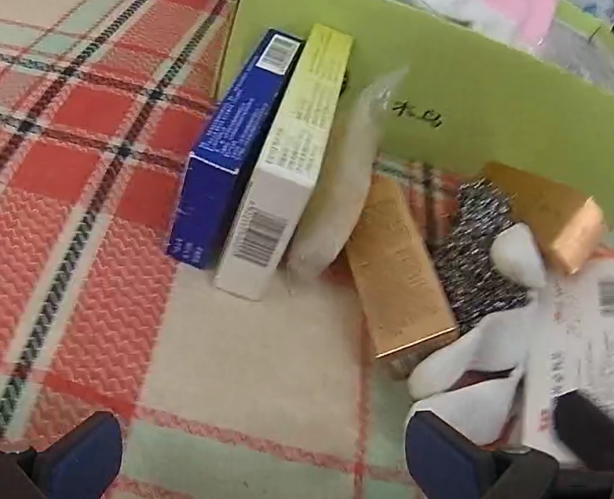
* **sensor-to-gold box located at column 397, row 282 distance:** 224 mm
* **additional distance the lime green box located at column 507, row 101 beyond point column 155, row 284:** 80 mm
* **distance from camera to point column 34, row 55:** 291 mm
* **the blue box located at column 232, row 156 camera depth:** 197 mm
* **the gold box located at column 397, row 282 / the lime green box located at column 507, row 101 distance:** 143 mm
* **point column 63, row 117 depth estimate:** 266 mm
